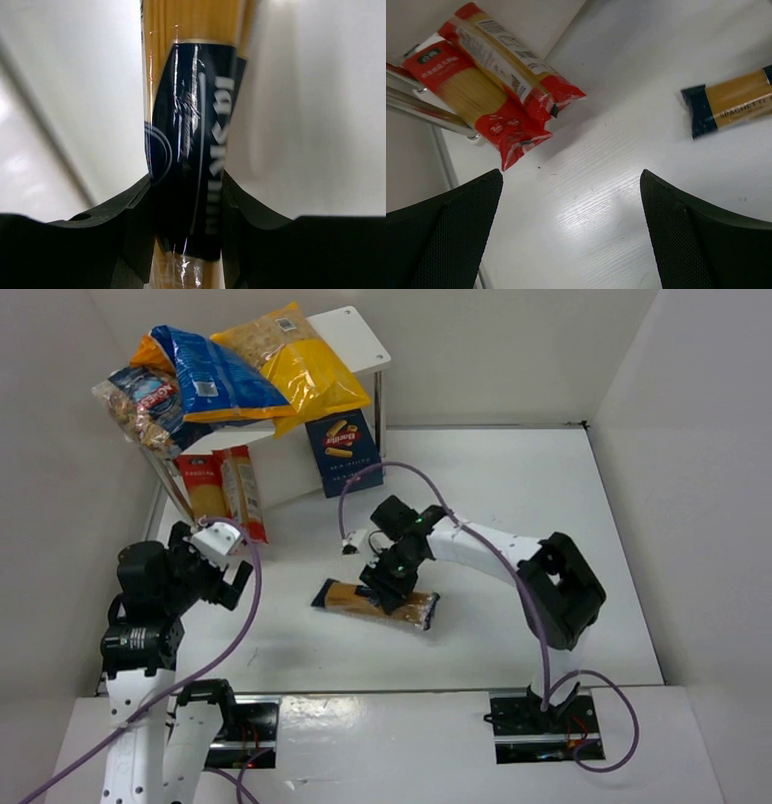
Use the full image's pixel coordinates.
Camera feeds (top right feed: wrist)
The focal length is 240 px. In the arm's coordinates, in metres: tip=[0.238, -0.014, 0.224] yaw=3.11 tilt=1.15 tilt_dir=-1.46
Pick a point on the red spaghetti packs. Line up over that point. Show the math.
Red spaghetti packs: pixel (498, 74)
Where the gripper would land: (619, 193)
Gap right in the image ≈ -0.155 m
Gap up in the image ≈ 0.162 m
Image right, in the arm's axes = (cos(yaw), sin(yaw)) = (cos(3.11), sin(3.11)) = (-1.000, 0.032)
Image up, in the arm's axes = (-sin(yaw), cos(yaw)) = (-0.032, -1.000)
Move = gap right × image right + gap up × image up = -0.155 × (-1.000, 0.032) + 0.162 × (-0.032, -1.000) = (0.150, -0.167) m
Goal = tip + move = (0.238, -0.014) + (0.150, -0.167) = (0.388, -0.181) m
Distance to move = √(0.150² + (-0.167)²) = 0.224 m
Already lined up (within 0.02 m)? 0.224 ≥ 0.02, so no
